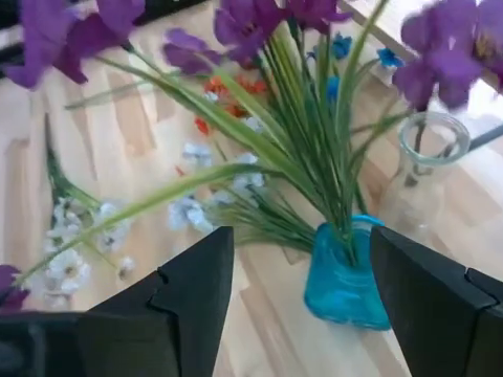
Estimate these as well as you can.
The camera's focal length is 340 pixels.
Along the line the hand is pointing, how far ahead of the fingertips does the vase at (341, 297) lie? 3.8 in
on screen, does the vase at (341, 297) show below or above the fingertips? below
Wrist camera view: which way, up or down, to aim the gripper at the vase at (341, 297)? down
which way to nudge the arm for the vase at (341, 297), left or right right
